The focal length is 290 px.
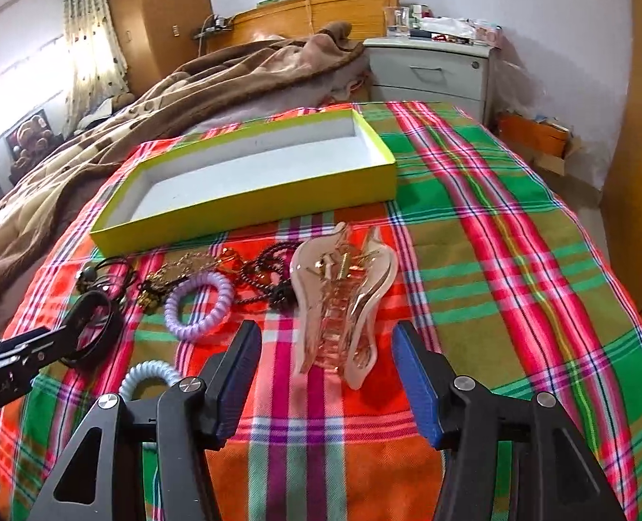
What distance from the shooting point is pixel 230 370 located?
0.08 m

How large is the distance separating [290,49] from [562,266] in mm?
1180

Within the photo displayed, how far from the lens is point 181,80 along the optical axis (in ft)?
3.58

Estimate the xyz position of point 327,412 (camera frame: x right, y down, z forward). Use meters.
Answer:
(0.003, 0.071, 0.123)

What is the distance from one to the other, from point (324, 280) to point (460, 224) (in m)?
0.13

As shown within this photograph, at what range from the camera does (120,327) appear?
0.556ft

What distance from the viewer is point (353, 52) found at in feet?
2.52

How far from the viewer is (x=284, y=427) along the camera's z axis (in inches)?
4.70

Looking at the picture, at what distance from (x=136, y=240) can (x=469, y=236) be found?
266mm

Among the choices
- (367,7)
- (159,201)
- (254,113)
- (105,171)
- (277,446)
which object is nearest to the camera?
(277,446)

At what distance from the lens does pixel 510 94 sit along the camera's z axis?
2.574 feet

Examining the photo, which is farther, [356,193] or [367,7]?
[367,7]

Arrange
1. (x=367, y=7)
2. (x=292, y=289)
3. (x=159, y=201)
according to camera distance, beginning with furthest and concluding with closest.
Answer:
(x=367, y=7) → (x=159, y=201) → (x=292, y=289)

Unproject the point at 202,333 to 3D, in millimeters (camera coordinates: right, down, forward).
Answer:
(-67, 42, 153)

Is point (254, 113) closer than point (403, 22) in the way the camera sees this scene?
Yes

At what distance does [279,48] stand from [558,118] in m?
1.19

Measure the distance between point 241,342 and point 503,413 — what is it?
0.288 feet

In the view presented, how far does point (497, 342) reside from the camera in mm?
132

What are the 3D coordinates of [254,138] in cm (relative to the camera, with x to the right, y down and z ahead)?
(-7.9, -14.3, 31.8)

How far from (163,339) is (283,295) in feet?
0.27

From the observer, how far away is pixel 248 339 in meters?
0.10

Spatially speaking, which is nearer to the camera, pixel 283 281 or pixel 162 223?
pixel 283 281

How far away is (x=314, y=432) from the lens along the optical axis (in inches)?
4.60
